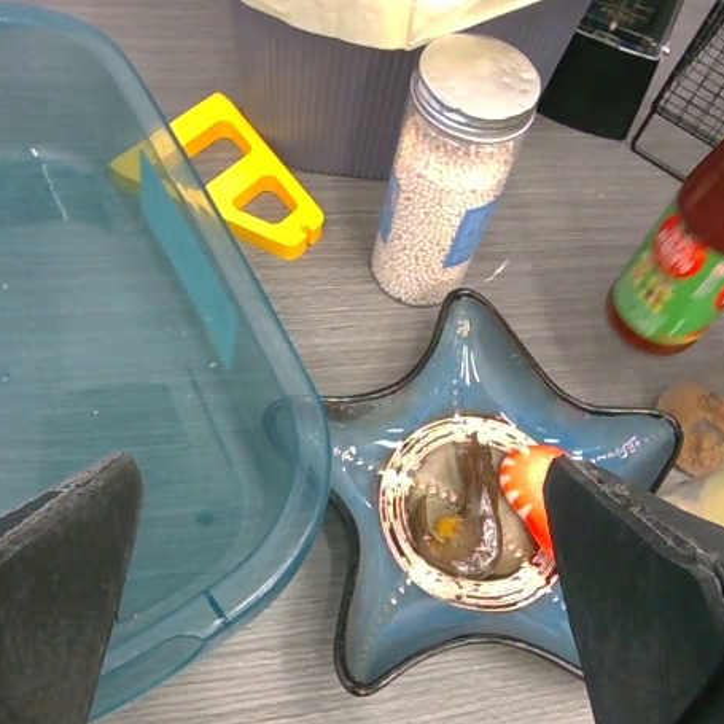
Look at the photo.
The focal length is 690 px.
Is the small bottle at (476, 78) at a distance of less than 10 cm from the tips of the gripper fingers? Answer: no
teleop check: sideways distance from claw to the star-shaped dish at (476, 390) in centimetres? Answer: right 6.5 cm
Along the tool's pointing axis, how far past the tip is the star-shaped dish in centimetres? Answer: 16.1 cm
